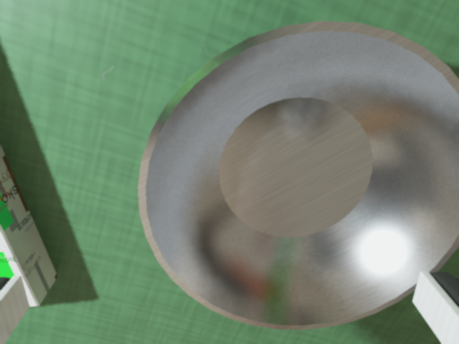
- Quick one: how much further out is the spot at pixel 359,286 than the spot at pixel 162,165?
- 30 millimeters.
- What's the distance to the bowl seen at 306,176 from the camera position?
- 172 millimeters.
- distance the spot at pixel 328,272 and the bowl seen at 306,176
- 52 millimeters.
- What distance is the spot at pixel 187,32 from the camera at?
- 148 millimeters.
- Please compare the spot at pixel 328,272 and the spot at pixel 138,8 and say which is nearer to the camera.
- The spot at pixel 138,8.
- Please report the distance between the lens and the spot at pixel 286,136.
- 163 millimeters.
- Now find how far the spot at pixel 162,165 is from the spot at pixel 359,286.
- 113 millimeters.
